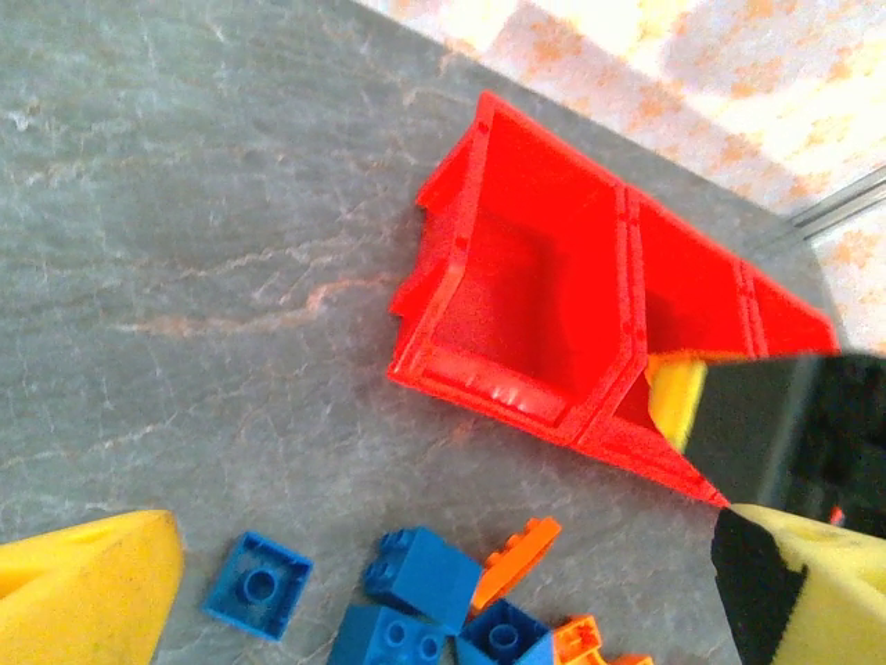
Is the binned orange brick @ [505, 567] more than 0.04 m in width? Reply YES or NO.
NO
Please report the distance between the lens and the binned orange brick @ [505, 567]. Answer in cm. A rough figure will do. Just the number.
27
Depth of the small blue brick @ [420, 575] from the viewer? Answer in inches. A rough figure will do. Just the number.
9
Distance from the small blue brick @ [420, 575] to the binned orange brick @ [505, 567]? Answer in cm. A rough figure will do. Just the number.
5
